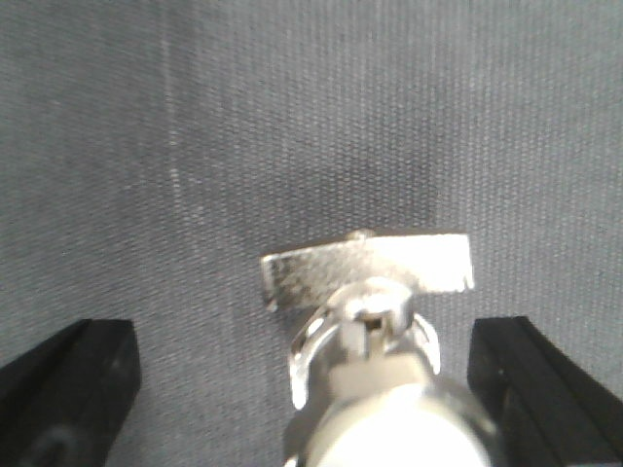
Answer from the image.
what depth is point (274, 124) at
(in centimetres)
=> Approximately 14.0cm.
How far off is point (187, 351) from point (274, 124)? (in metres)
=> 0.076m or so.
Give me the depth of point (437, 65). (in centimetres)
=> Estimated at 14.0cm.
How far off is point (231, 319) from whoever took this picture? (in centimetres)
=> It's about 15.1cm away.
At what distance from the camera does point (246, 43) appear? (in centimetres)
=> Approximately 13.6cm.
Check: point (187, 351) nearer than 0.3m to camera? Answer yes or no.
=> Yes
